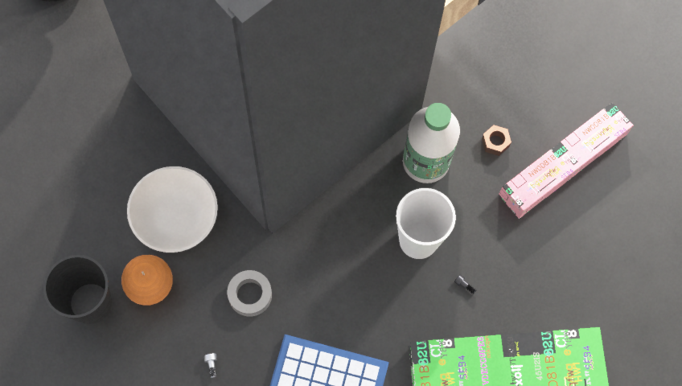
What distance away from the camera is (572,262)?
1434mm

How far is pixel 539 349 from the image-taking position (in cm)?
137.3

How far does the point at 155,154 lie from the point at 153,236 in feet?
0.37

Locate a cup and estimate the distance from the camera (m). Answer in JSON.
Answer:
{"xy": [424, 222], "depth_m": 1.438}

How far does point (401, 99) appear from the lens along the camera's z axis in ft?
4.51

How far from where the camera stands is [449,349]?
1371 millimetres

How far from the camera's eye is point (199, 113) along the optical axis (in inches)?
50.02

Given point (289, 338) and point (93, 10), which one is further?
point (93, 10)

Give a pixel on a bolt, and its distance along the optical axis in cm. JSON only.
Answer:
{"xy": [211, 363], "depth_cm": 137.6}

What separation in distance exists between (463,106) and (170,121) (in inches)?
14.92

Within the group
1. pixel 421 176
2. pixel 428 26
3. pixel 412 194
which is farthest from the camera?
pixel 421 176

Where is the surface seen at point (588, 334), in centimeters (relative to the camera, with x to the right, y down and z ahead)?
(29.7, 16.9, 138.0)

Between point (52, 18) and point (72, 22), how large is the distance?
2.8 cm

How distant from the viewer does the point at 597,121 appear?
145.6cm

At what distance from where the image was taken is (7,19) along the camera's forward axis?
1.52 meters

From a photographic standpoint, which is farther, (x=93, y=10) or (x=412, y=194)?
(x=93, y=10)

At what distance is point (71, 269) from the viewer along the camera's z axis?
4.462ft

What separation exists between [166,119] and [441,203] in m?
0.38

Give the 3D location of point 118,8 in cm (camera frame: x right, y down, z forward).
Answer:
(-24.1, -20.0, 124.4)
